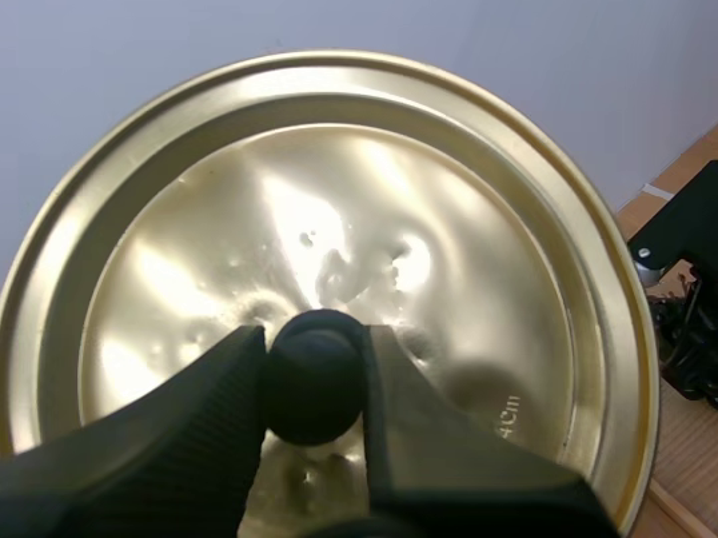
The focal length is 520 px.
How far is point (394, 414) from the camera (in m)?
0.075
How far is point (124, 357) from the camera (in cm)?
14.5
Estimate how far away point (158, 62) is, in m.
0.341
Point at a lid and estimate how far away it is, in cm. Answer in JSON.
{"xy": [365, 184], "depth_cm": 14.8}
